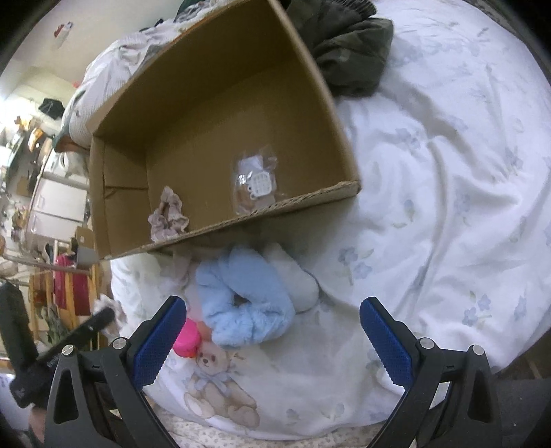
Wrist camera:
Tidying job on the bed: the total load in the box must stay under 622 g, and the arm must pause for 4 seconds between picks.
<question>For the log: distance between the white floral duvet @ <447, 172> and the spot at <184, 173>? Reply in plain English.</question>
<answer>As the crow flies, the white floral duvet @ <447, 172> to the spot at <184, 173> is 0.293 m.</answer>
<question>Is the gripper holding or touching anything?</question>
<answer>No, it appears empty.</answer>
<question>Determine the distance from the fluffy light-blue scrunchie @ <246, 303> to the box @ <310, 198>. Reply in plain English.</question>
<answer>The actual distance between the fluffy light-blue scrunchie @ <246, 303> and the box @ <310, 198> is close to 0.105 m.</answer>
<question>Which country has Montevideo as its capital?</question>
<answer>Montevideo is the capital of Uruguay.</answer>
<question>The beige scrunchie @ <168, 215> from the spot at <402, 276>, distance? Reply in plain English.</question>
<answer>The segment joining the beige scrunchie @ <168, 215> and the spot at <402, 276> has a length of 0.258 m.</answer>
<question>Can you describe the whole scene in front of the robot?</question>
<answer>An open brown box sits on white bedding with a pale floral print, with a small clear packet and a crumpled beige item inside it. A light-blue ruffled fabric ring, a whitish piece of fabric and a bright pink round object lie near the box. A dark garment is bunched up behind it, and the floor to the left looks cluttered.</answer>
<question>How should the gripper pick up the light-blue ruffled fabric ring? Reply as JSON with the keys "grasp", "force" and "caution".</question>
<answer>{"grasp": "pinch a fold of the blue fabric from above", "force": "gentle", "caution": "avoid catching the bedding or the whitish fabric beside it"}</answer>
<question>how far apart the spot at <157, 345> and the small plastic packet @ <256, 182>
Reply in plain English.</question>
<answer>The distance of the spot at <157, 345> from the small plastic packet @ <256, 182> is about 0.166 m.</answer>
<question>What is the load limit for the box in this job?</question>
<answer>The load in the box must stay under 622 g.</answer>
